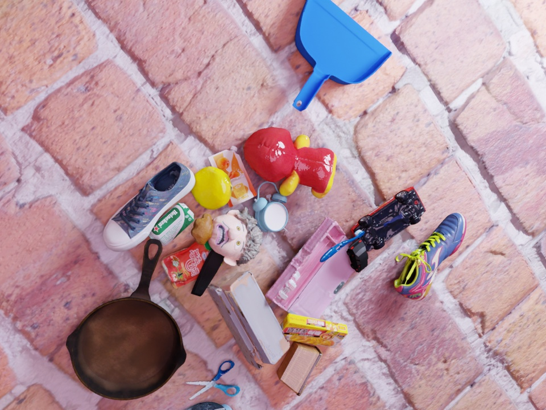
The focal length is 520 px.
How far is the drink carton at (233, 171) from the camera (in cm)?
115.8
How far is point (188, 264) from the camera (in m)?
1.132
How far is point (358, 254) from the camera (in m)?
1.208
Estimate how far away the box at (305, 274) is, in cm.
122.4
